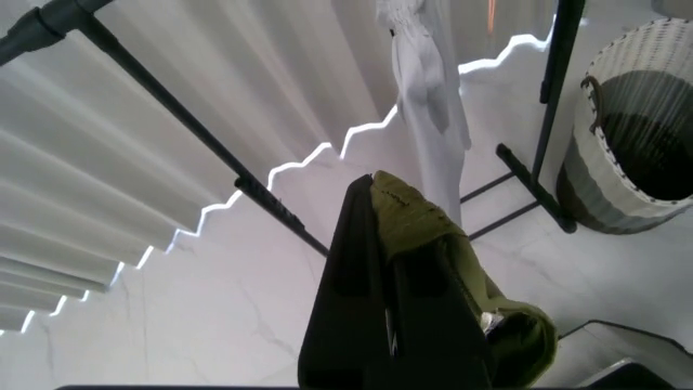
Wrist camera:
> The spot at pixel (134, 99) and the spot at pixel (55, 338): which of them is farther from the lens?
The spot at pixel (55, 338)
> The spot at pixel (21, 293) and the spot at pixel (248, 106): which of them is farther from the lens?
The spot at pixel (21, 293)
> Estimate depth: the spot at pixel (631, 127).
111 cm
> I want to know how far the spot at pixel (265, 62) is from the camera.
119 cm
> What's the distance from my viewpoint to the spot at pixel (165, 122)?
123 cm
